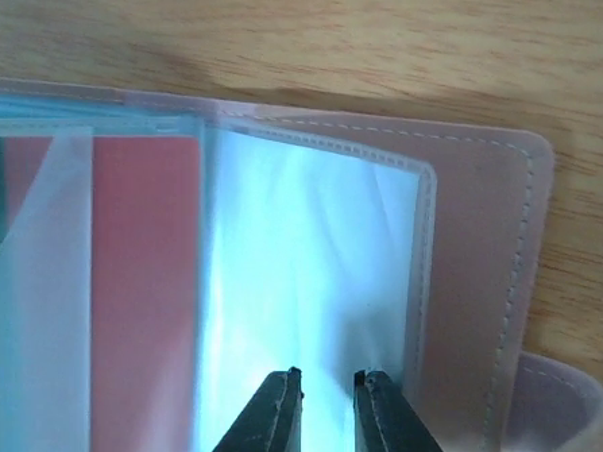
[request] What depth would a depth sensor at the camera report for the surface at (497, 124)?
[reply] 9 cm
[request] Find out if the surface at (320, 320) is farther than 5.8 cm from the camera
[reply] Yes
[request] I want to know how far the surface at (460, 364) is from the camera.
[reply] 10 cm
[request] distance from camera to the surface at (484, 66)?
[reply] 9 cm
[request] What is the distance between the camera and the surface at (64, 274)?
[reply] 10 cm
[request] the depth at the surface at (258, 16)?
[reply] 11 cm
[request] Depth of the surface at (348, 39) from the viewer?
[reply] 10 cm
